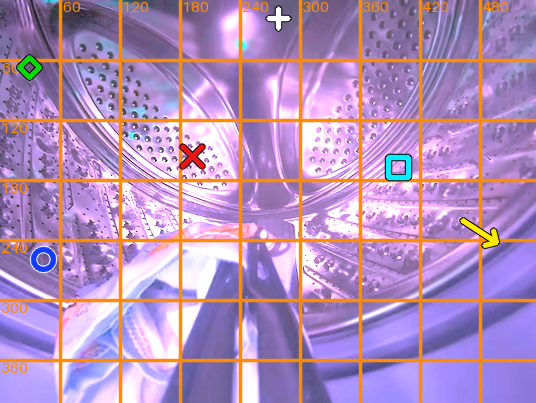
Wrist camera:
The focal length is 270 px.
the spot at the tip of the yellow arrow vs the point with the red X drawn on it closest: The spot at the tip of the yellow arrow
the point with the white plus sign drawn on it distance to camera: 29 centimeters
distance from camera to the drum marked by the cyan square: 36 centimeters
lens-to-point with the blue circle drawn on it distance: 25 centimeters
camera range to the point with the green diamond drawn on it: 29 centimeters
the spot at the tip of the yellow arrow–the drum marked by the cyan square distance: 24 centimeters
